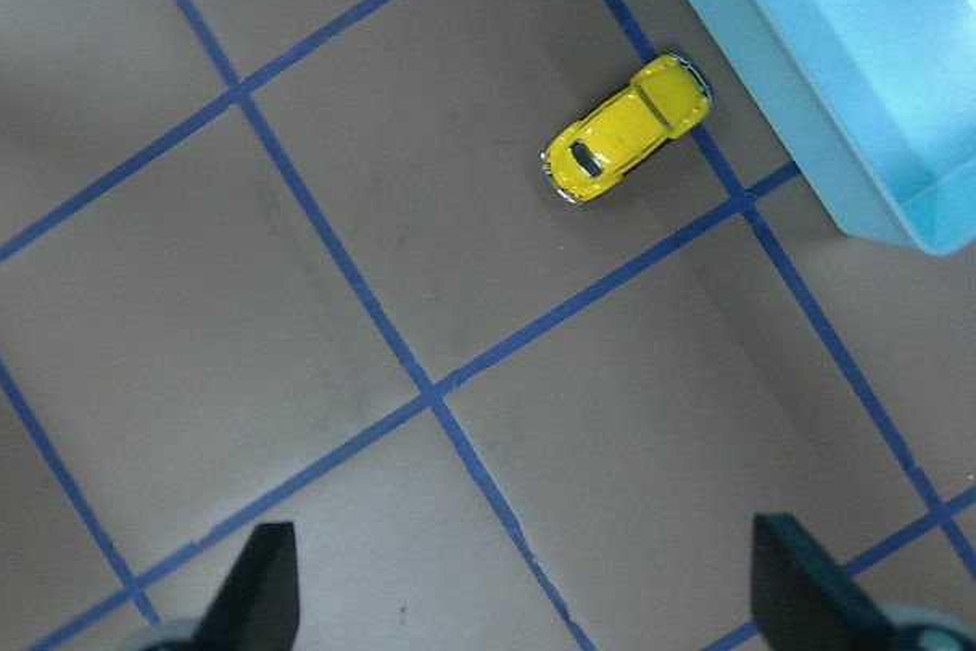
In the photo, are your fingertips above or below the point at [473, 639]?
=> Above.
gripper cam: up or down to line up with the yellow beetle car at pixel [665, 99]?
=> up
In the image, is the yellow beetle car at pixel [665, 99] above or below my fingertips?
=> Above.
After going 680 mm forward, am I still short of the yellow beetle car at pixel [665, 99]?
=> No.
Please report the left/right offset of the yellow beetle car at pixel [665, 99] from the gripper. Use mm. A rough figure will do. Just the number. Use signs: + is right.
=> 110
